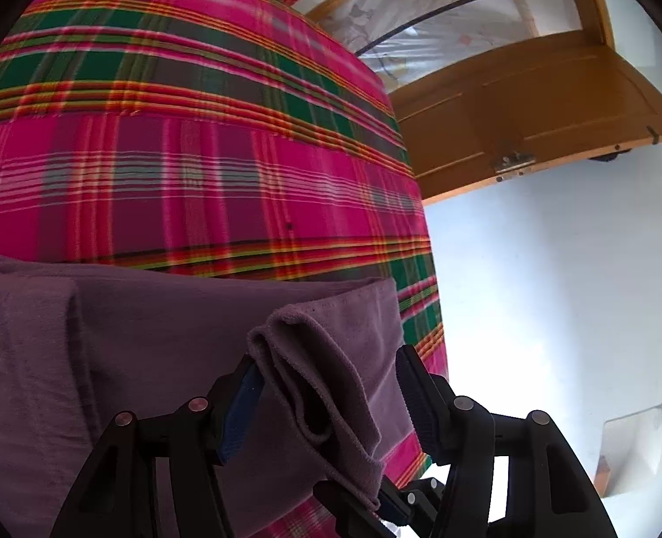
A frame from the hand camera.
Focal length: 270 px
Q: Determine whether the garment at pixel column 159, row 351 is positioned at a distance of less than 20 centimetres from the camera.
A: yes
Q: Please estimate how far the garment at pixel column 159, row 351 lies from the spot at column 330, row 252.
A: around 16.6 centimetres
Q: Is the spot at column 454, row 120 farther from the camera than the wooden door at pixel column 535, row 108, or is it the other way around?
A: the spot at column 454, row 120
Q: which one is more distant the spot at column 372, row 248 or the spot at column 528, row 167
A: the spot at column 528, row 167
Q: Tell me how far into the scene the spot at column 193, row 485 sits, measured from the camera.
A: around 4.3 centimetres
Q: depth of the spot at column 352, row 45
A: around 123.2 centimetres
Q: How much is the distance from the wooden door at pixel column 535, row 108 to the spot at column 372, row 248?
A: around 119.0 centimetres
